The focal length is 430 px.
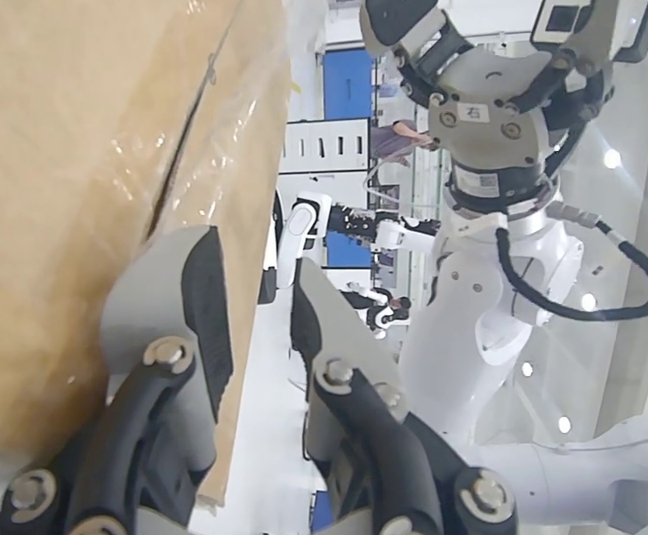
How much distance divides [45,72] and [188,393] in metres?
0.069

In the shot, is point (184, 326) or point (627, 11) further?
point (627, 11)

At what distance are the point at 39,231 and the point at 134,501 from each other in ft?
0.166

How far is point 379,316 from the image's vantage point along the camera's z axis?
4.925 metres

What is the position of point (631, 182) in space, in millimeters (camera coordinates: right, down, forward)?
(3588, -996, 5399)

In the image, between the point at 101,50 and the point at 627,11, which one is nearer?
the point at 101,50

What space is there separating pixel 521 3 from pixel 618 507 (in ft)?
19.217

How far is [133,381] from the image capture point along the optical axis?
0.251 ft

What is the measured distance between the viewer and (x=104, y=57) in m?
0.093

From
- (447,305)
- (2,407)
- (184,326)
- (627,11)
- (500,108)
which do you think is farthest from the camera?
(447,305)

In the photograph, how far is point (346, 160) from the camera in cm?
298.4

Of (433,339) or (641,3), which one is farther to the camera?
(433,339)

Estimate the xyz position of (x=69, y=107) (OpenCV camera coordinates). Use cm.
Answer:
(-5.3, -3.4, 8.1)

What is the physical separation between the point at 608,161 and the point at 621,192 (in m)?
0.420

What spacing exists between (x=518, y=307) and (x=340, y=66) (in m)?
6.182

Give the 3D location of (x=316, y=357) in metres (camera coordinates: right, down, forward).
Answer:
(-0.002, 0.020, 0.097)

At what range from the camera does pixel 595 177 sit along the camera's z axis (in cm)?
583.4

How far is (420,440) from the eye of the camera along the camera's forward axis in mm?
80

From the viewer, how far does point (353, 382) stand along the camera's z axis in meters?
0.091

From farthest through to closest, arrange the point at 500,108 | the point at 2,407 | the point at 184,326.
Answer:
the point at 500,108 > the point at 184,326 > the point at 2,407

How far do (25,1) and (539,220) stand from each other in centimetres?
30.2

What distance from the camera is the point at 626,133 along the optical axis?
5343mm

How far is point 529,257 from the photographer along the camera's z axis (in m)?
0.323
